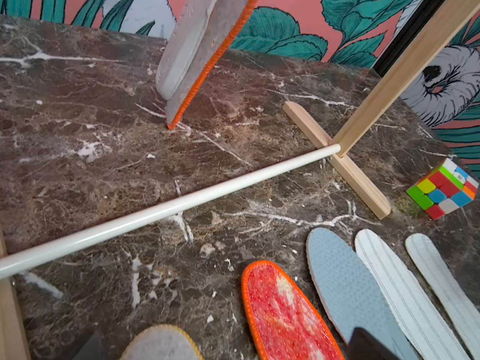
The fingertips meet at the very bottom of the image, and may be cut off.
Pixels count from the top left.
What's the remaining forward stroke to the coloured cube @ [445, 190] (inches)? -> 10.7 in
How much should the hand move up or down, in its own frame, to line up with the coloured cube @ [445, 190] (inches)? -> 2.7 in down
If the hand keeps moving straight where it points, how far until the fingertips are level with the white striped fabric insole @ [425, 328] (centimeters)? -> 12.3 cm
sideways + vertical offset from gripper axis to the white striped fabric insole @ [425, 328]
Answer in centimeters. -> 22.1 cm right, 15.4 cm down
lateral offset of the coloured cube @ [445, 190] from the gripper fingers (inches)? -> 12.8 in right
